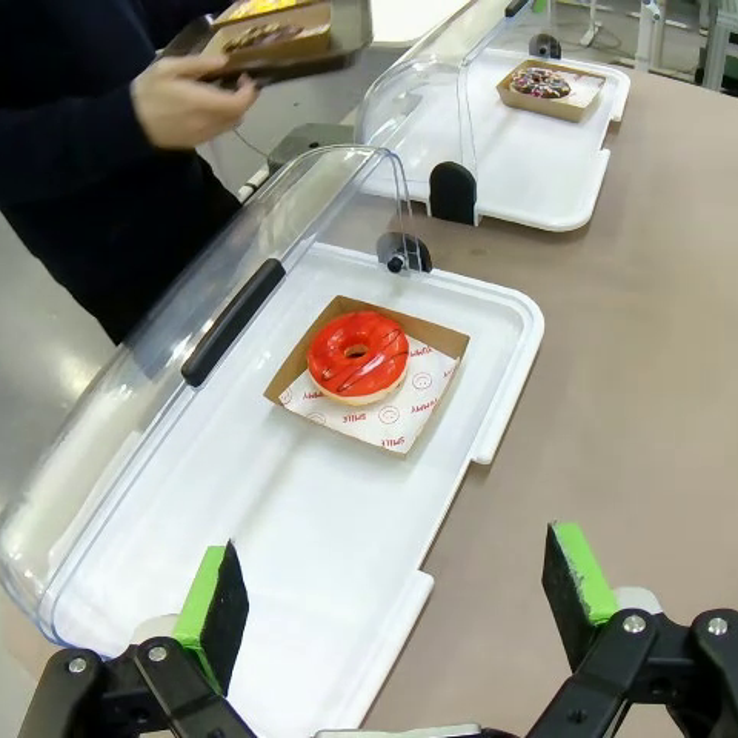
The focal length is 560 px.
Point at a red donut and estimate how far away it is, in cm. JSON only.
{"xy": [357, 354], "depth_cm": 49.5}
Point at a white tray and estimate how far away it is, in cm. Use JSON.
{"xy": [334, 521], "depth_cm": 43.8}
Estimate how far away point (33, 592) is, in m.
0.249
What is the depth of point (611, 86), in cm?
76.6
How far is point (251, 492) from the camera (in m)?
0.462
